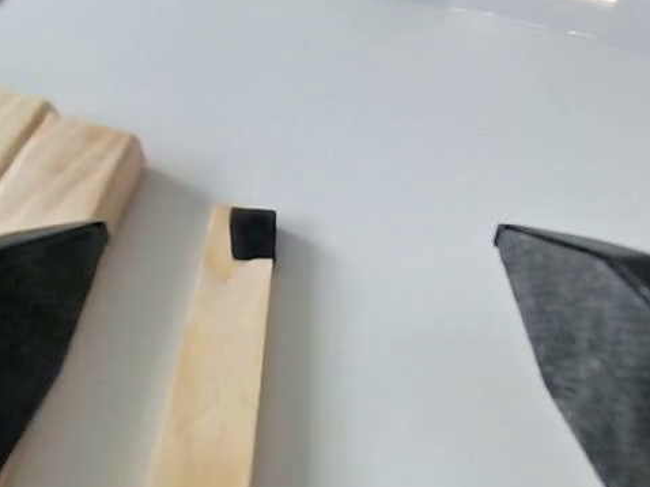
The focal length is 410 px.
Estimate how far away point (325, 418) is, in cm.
12.2
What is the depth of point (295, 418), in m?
0.121
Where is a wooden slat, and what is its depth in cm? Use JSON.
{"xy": [201, 464], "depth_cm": 10.3}
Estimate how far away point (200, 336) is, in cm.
12.4
